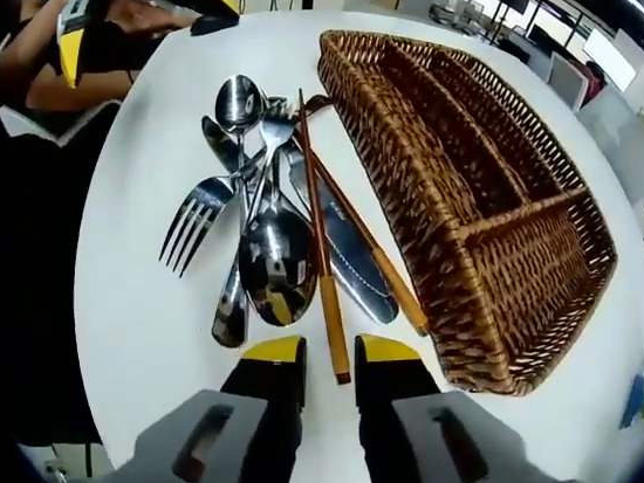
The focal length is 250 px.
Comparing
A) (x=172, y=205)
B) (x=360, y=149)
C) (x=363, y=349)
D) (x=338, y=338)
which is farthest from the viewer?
(x=360, y=149)

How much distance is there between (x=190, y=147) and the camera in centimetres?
17.5

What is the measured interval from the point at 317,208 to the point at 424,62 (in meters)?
0.284

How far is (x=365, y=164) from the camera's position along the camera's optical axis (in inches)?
6.88

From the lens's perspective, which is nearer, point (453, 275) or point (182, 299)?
point (453, 275)

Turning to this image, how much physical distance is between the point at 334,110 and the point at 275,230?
138 mm

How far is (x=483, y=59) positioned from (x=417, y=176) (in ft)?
1.968

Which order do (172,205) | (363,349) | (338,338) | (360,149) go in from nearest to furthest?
(363,349) < (338,338) < (172,205) < (360,149)

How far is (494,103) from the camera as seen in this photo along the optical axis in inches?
7.39

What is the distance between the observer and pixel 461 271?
0.101 metres

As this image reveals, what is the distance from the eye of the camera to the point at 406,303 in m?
0.136

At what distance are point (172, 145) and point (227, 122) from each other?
0.054 metres

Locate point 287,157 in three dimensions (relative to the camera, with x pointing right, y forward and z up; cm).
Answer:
(-2.6, 17.4, 6.2)

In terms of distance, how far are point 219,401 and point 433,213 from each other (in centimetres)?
11.9

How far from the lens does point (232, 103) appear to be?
0.175 metres

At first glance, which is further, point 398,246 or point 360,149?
point 360,149

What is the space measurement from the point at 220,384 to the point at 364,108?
19.7 centimetres

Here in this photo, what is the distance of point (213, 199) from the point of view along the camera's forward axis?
0.438 feet

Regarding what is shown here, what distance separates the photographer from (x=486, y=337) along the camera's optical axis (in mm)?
88

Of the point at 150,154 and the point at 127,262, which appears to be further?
the point at 150,154

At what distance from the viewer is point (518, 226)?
0.143 metres

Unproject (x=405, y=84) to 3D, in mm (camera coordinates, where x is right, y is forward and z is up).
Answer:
(89, 214, 166)

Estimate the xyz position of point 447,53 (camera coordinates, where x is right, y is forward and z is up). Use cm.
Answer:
(17.8, 24.0, 26.4)
